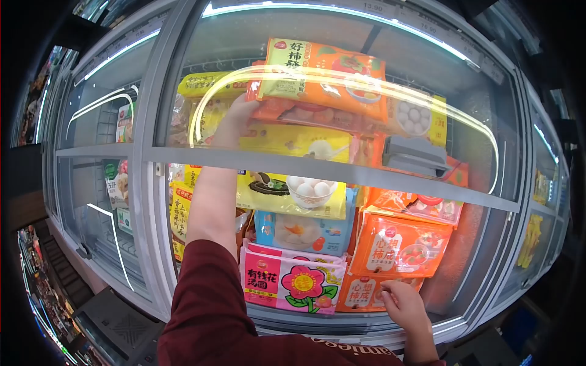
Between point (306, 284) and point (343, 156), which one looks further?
point (306, 284)

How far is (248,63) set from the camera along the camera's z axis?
367 millimetres

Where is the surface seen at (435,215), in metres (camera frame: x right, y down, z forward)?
(0.310, 0.054, 0.333)

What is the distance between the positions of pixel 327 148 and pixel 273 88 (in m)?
0.169

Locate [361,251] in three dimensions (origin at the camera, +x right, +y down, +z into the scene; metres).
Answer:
(0.152, 0.139, 0.402)

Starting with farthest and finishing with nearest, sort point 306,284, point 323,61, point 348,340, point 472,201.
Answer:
point 306,284
point 323,61
point 348,340
point 472,201

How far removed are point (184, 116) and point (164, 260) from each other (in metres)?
0.429

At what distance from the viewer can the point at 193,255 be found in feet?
0.647

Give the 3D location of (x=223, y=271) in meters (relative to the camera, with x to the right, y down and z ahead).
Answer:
(-0.089, 0.098, 0.203)

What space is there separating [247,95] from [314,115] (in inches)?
5.93

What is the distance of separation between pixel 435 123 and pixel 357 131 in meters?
0.223

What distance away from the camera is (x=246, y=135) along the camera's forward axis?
1.360ft

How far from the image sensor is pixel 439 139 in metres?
0.367

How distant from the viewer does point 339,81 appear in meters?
0.328

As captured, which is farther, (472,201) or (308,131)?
(308,131)

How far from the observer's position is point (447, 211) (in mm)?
337

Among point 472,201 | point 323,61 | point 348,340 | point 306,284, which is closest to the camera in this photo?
point 472,201

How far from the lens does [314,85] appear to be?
32.7 centimetres

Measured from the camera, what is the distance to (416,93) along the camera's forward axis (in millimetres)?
347

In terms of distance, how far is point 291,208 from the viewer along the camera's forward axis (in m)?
0.411

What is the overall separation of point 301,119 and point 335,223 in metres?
0.252

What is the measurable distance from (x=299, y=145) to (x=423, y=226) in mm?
348

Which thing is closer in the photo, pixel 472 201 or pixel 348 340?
pixel 472 201
